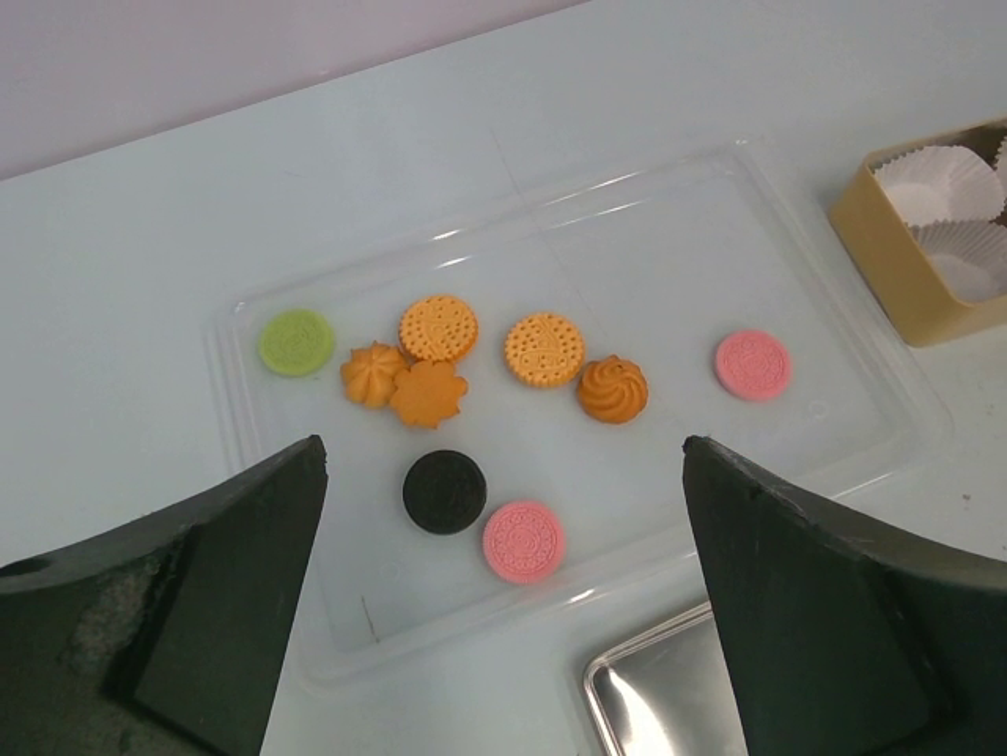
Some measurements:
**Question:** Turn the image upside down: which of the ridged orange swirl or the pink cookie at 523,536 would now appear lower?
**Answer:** the ridged orange swirl

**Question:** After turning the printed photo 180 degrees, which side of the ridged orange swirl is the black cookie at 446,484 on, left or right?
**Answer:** right

